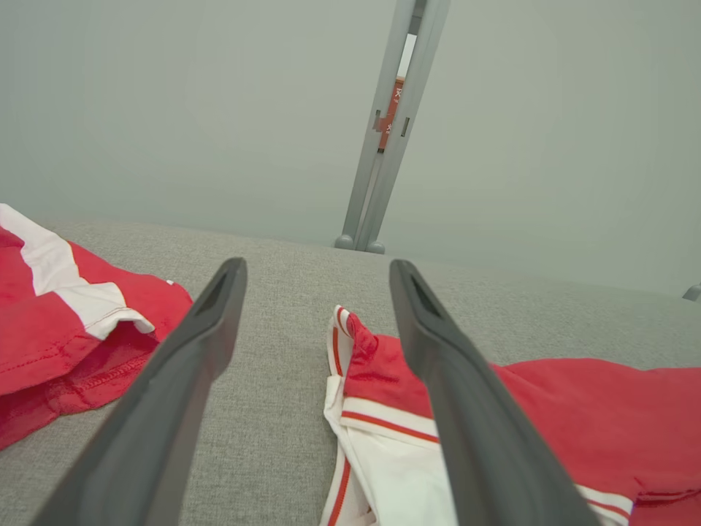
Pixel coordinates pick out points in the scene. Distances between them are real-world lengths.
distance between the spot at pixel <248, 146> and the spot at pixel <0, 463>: 59.1 centimetres.
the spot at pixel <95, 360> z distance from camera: 19.7 centimetres.
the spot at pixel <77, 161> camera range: 60.0 centimetres.
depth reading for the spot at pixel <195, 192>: 67.4 centimetres.
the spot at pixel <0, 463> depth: 15.6 centimetres.
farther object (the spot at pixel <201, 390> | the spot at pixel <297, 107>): The spot at pixel <297, 107>.
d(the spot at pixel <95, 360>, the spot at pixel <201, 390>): 17.8 centimetres.
